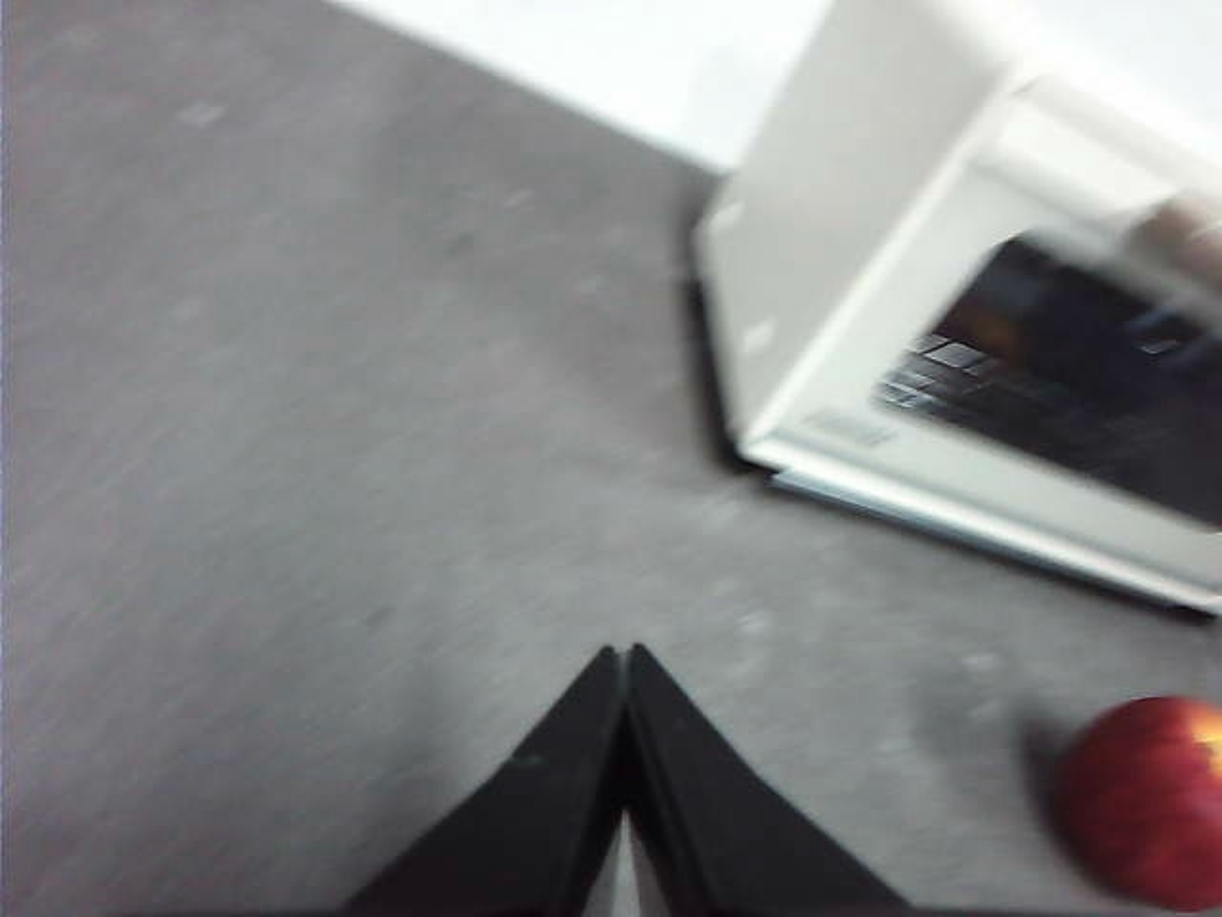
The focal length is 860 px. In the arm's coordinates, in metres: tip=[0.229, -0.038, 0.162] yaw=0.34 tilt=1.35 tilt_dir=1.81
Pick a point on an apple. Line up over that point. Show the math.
Apple: pixel (1146, 791)
Going straight down, the gripper lands: below the image
Gap right in the image ≈ 0.248 m
Gap up in the image ≈ 0.107 m
Image right, in the arm's axes = (cos(yaw), sin(yaw)) = (cos(0.34), sin(0.34)) = (0.943, 0.333)
Image up, in the arm's axes = (-sin(yaw), cos(yaw)) = (-0.333, 0.943)
Move = gap right · image right + gap up · image up = 0.248 · (0.943, 0.333) + 0.107 · (-0.333, 0.943) = (0.198, 0.183) m
New position = tip + move = (0.229, -0.038) + (0.198, 0.183) = (0.427, 0.145) m
Distance to move = √(0.198² + 0.183²) = 0.270 m
Lined up already (within 0.02 m)? 0.270 ≥ 0.02, so no
